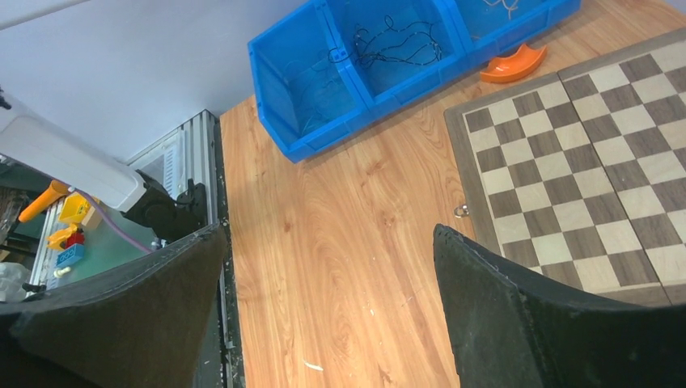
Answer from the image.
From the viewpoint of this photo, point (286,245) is 550 mm away.
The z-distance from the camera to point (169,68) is 709 mm.
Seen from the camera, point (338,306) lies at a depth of 468 mm.
